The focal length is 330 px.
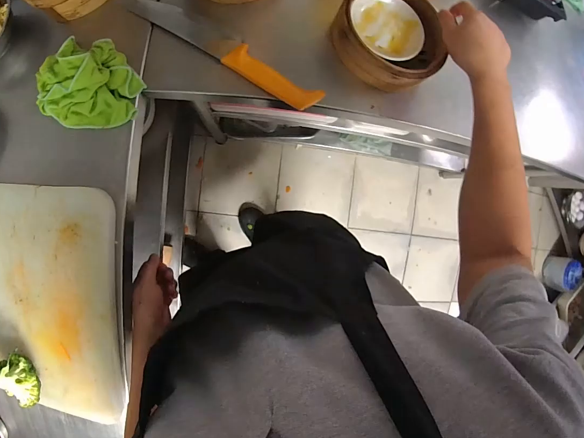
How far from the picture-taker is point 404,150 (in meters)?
1.178

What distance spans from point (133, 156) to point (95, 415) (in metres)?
0.441

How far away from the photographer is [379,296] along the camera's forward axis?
1.168 ft

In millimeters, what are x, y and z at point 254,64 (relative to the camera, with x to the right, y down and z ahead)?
(-46, -206, 405)

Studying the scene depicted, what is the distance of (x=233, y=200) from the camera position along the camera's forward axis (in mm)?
1281

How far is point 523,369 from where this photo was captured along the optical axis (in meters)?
0.148

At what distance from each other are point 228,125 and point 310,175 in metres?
0.428

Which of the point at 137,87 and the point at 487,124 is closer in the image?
the point at 487,124

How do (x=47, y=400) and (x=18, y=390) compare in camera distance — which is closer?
(x=18, y=390)

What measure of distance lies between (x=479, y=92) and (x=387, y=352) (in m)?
0.306

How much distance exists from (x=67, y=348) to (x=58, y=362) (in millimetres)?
38

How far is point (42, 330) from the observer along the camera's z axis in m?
0.386

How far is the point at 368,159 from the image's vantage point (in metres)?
1.338

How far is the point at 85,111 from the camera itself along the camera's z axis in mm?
383

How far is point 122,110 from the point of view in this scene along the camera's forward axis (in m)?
0.395

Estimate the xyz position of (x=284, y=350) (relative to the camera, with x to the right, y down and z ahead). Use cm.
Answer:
(-0.4, 9.3, 22.2)

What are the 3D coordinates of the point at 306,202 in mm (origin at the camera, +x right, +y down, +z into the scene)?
(59, -68, 1334)

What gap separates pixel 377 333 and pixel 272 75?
34.1cm

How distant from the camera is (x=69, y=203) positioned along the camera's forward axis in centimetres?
37.9

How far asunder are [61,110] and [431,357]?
1.745ft
